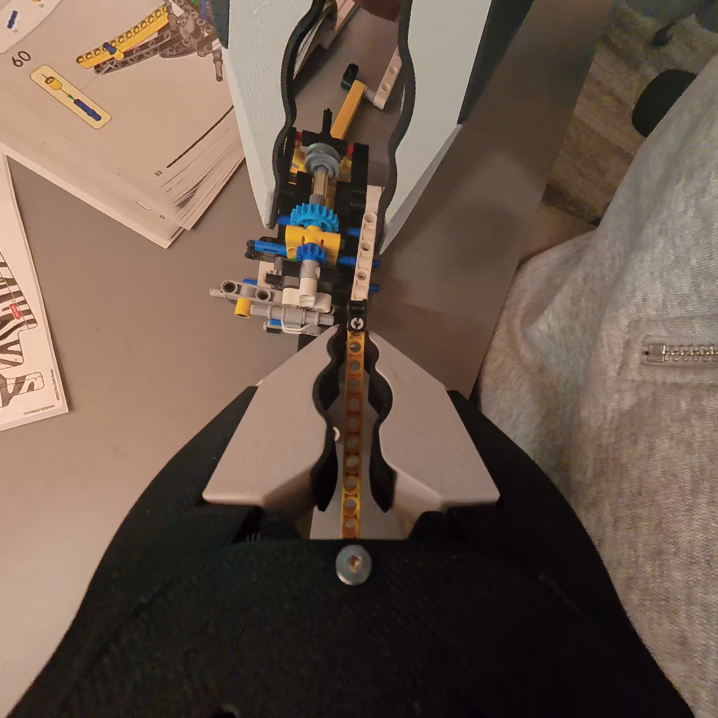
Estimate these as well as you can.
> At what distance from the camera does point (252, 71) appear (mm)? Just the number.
104
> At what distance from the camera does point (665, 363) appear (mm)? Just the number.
112
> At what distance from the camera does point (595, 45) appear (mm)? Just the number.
269
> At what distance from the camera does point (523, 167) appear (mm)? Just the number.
236
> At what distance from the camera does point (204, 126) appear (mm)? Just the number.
181
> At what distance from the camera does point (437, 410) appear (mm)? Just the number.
87
